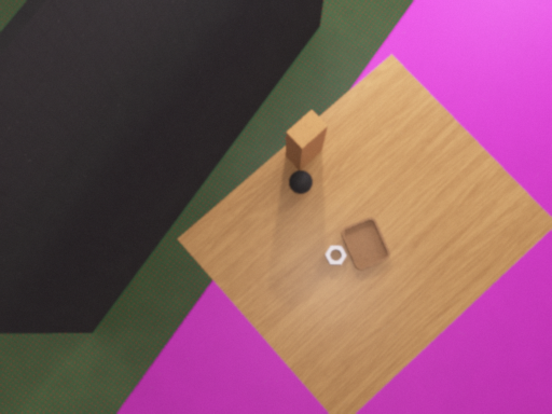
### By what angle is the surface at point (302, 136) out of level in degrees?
0

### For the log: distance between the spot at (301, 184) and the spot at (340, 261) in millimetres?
150

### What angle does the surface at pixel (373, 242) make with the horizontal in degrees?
1

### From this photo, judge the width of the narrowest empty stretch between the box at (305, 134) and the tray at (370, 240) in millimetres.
132

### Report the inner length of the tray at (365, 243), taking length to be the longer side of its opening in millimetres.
72

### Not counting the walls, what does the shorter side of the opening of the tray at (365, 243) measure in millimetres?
57

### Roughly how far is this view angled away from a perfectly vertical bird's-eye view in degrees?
10

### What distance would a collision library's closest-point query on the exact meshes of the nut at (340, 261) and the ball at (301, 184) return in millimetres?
103

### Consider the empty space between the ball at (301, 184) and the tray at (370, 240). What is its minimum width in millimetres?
90

